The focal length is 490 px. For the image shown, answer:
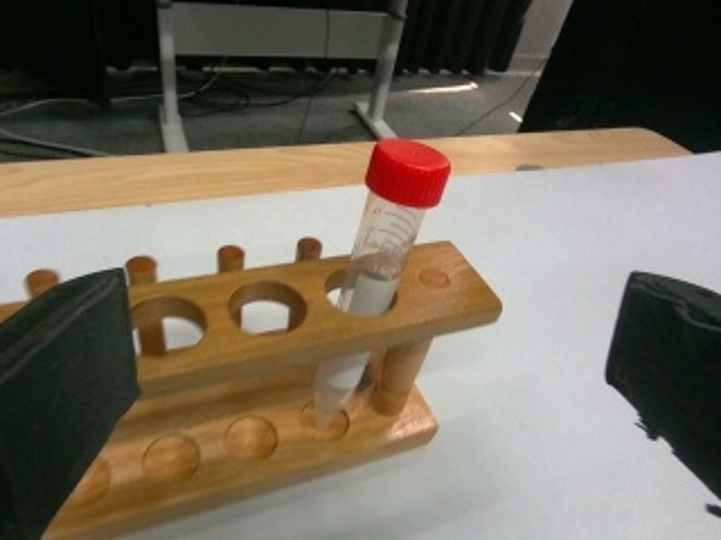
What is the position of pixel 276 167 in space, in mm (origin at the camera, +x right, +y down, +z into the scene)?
(-70, -84, 399)

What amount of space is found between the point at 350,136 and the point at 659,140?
4.210 ft

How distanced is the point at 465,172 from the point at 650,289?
390 mm

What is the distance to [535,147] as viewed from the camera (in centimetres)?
52.3

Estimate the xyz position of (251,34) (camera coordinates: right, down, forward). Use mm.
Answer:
(-348, -747, 1527)

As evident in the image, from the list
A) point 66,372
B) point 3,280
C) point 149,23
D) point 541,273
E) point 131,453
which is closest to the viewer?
point 66,372

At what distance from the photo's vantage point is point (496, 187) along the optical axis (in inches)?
15.75

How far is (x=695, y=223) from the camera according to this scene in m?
0.416

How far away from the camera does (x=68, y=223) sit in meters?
0.273

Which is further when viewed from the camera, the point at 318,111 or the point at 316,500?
the point at 318,111

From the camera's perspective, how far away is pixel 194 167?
0.377 m

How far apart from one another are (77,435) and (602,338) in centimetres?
28.5

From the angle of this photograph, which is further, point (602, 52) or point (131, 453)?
point (602, 52)

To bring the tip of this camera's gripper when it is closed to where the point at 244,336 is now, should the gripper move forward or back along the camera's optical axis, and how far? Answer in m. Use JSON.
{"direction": "forward", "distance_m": 0.018}

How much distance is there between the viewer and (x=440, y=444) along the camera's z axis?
216 mm

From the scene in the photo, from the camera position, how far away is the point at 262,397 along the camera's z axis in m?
0.199

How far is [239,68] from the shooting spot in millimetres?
2039

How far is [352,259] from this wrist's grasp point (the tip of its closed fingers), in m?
0.034

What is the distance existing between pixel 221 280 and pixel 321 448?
0.083 metres

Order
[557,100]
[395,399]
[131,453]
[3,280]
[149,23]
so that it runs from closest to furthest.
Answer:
[131,453] → [395,399] → [3,280] → [557,100] → [149,23]

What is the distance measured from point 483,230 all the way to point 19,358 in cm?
32.1

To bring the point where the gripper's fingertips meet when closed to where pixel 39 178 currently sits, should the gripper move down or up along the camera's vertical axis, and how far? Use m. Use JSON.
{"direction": "up", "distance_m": 0.073}

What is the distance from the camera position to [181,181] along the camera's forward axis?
0.360m

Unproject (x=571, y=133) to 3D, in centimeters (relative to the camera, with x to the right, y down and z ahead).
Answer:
(23.6, -15.4, 56.9)

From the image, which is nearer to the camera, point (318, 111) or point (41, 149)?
point (41, 149)

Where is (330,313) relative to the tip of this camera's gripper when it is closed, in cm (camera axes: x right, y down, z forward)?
(-1.0, 0.5, 3.1)

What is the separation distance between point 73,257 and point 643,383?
267 mm
